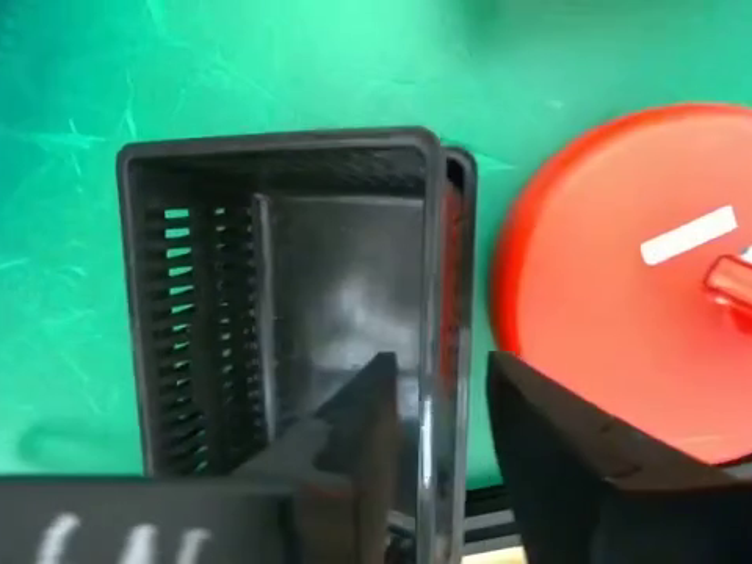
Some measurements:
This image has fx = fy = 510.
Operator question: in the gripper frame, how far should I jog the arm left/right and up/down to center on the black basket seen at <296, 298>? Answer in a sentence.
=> It's 5.2 cm to the left and 2.7 cm down.
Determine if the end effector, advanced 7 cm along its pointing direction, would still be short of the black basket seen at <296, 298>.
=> yes
